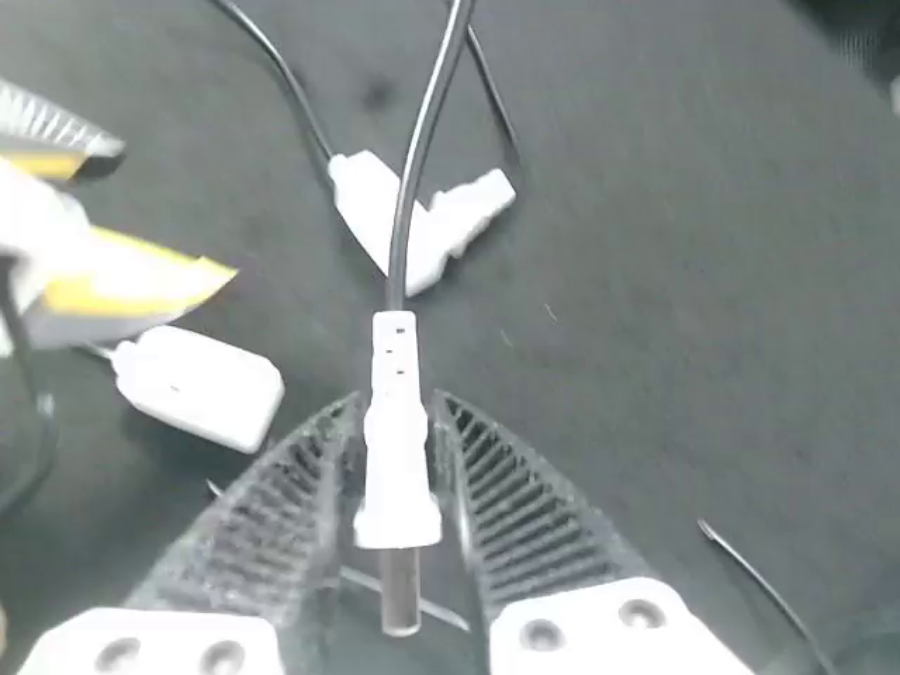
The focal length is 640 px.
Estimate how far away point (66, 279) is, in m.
0.16
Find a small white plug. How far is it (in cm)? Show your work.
Location: (398, 516)
Endpoints: (397, 312), (397, 547)
Size in pixels = 547 - 312 = 235 px
Physical size: about 4.6 cm
Distance = focal length * physical size / size in pixels = 640 * 4.6 / 235 = 12.5 cm
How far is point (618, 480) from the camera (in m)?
0.26
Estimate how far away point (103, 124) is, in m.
0.29
